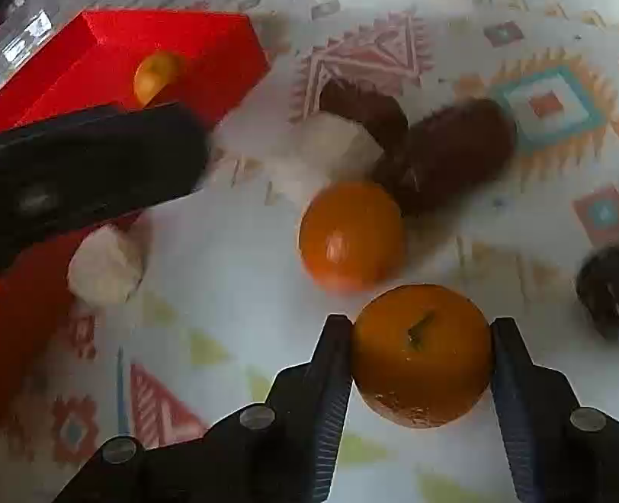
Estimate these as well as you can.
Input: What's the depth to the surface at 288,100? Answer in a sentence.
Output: In this image, the depth of the surface at 288,100 is roughly 21.4 cm.
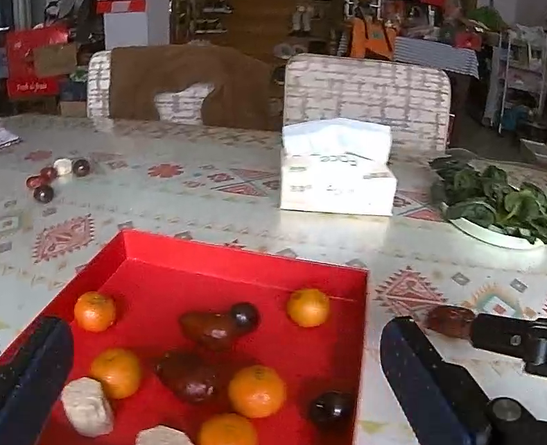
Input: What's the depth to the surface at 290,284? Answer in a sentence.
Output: In this image, the depth of the surface at 290,284 is roughly 37.3 cm.
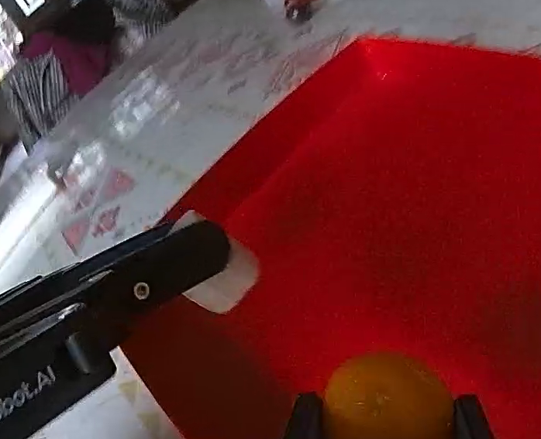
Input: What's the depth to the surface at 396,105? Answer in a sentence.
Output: In this image, the depth of the surface at 396,105 is roughly 27.3 cm.
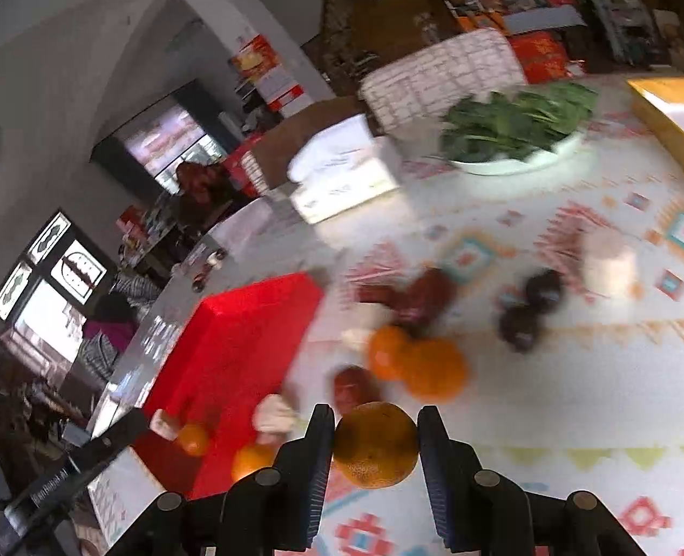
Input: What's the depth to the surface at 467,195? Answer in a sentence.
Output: In this image, the depth of the surface at 467,195 is roughly 30.6 cm.
